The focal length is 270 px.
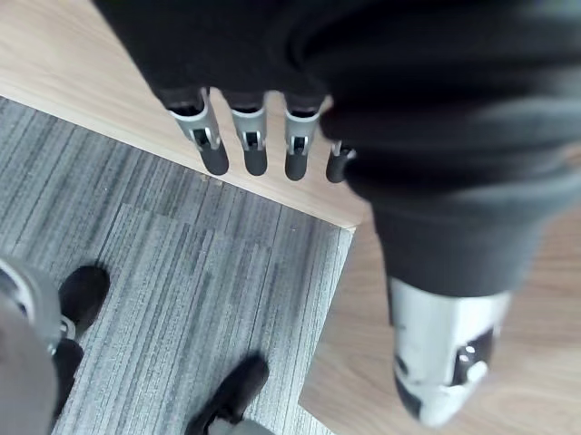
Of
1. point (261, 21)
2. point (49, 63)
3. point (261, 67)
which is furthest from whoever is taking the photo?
point (49, 63)

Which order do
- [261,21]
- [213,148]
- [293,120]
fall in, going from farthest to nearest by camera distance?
[213,148], [293,120], [261,21]

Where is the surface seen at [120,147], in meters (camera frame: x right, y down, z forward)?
(-0.342, -0.150, 0.532)

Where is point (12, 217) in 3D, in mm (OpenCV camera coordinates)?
(-463, -13, 443)

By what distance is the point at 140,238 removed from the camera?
0.522 m

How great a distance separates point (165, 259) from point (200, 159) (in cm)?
21.1

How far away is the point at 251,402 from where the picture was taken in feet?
1.754

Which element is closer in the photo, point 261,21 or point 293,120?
point 261,21

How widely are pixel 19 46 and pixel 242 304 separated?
59.1 cm

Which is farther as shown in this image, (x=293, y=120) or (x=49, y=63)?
(x=49, y=63)

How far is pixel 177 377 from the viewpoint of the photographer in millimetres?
511

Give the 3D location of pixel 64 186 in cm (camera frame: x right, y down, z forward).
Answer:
(-40.8, -6.8, 48.1)

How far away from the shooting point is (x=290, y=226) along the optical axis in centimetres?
67.4

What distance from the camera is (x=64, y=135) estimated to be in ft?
1.620

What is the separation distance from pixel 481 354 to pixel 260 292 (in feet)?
1.920

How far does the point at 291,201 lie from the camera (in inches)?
26.10

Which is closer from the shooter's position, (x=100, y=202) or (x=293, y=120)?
(x=293, y=120)

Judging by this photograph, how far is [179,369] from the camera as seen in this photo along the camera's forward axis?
20.26 inches

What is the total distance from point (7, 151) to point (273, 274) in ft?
1.709

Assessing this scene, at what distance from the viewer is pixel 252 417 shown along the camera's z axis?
55.9 cm

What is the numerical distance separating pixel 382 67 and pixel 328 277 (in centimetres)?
67.8

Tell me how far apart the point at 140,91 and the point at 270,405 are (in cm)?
67.7

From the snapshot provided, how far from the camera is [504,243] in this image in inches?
1.70
